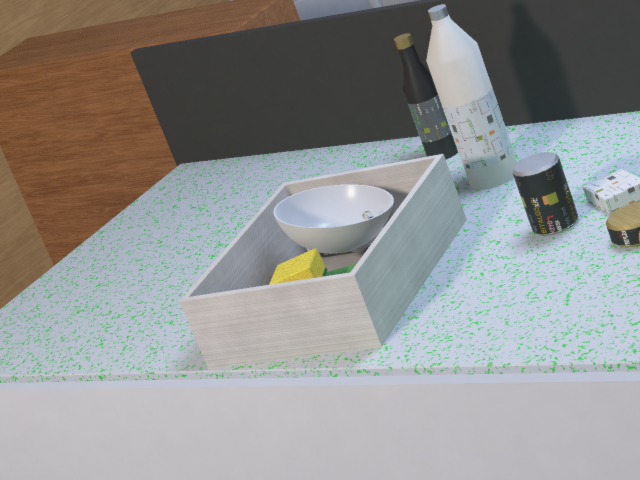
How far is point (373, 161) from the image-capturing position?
3.37 metres

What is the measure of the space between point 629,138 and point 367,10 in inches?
22.97

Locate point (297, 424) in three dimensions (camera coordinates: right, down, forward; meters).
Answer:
(-0.029, 0.241, 2.388)

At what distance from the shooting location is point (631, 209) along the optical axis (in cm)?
268.0

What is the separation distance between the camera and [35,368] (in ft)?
9.95

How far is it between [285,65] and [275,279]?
861 millimetres

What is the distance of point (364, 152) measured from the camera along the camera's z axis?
343.3cm

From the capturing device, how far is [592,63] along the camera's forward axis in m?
3.13

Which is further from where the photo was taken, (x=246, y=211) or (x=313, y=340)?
(x=246, y=211)

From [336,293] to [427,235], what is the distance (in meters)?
0.26

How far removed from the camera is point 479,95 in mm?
2990

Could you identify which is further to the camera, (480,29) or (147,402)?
(480,29)

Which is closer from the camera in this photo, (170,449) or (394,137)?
(170,449)

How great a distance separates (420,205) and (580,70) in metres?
0.50

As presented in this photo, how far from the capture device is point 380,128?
11.303ft

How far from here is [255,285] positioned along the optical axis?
2.92 metres

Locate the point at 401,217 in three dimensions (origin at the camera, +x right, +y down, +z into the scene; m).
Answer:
(0.123, -0.034, 2.754)
